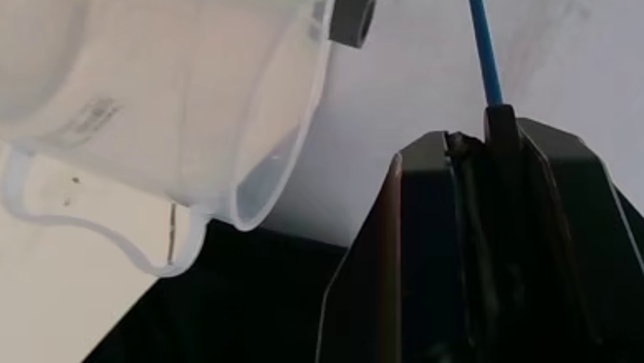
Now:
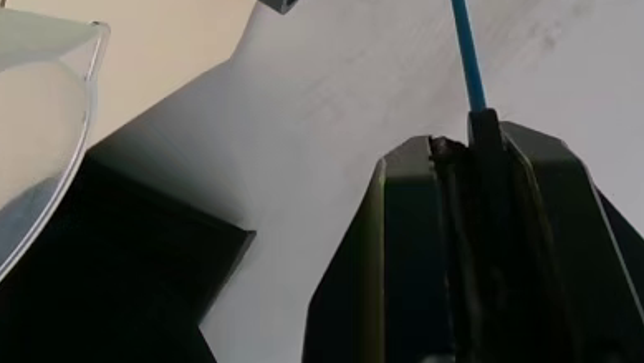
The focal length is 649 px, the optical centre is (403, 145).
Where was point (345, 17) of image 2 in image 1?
[406, 40]
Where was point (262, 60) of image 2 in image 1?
[346, 96]
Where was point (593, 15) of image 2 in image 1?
out of view
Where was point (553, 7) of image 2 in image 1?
out of view
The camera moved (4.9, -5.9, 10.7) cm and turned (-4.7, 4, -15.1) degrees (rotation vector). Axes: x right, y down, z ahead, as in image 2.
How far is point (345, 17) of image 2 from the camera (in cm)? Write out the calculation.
Match in image 1: (406, 40)
Lens distortion: small
With the camera's turn undone = (406, 40) rotated by (4.7, -4, 15.1) degrees = (396, -16)
Parallax in x = 396 - 345 = 51 px
Pixels from centre = 396 - 403 = -7 px
Depth = (focal length * move right - pixels from centre * move ahead) / parallax = (649 * 4.9 - (-7) * 10.7) / 51 = (3180.1 - (-74.9)) / 51 = 3255 / 51 = 63.8 cm
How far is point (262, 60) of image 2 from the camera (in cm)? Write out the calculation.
Match in image 1: (346, 96)
Lens distortion: small
With the camera's turn undone = (346, 96) rotated by (4.7, -4, 15.1) degrees = (322, 23)
Parallax in x = 322 - 262 = 60 px
Pixels from centre = 322 - 403 = -81 px
Depth = (focal length * move right - pixels from centre * move ahead) / parallax = (649 * 4.9 - (-81) * 10.7) / 60 = (3180.1 - (-866.7)) / 60 = 4046.8 / 60 = 67.4 cm
